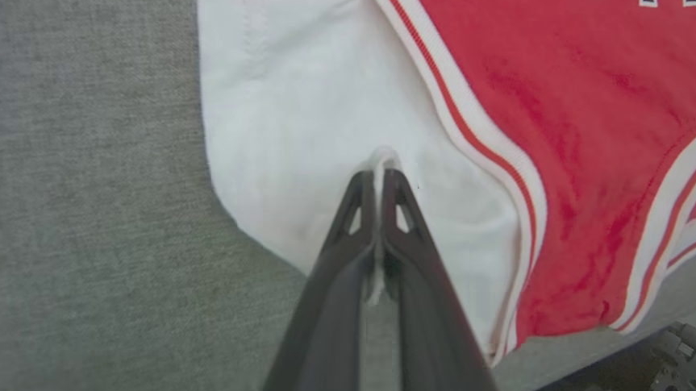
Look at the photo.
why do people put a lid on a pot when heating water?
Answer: it traps the heat so the water boils faster.
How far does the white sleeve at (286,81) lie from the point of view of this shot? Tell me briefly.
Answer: The camera is 125 millimeters from the white sleeve at (286,81).
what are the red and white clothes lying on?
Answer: a grey fabric surface
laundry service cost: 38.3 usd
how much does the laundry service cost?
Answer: 38.3 usd
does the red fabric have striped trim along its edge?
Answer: yes, it has white trim with a red stripe.
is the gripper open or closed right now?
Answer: it's closed, or very nearly, with a bit of white cloth pinched between its fingers.
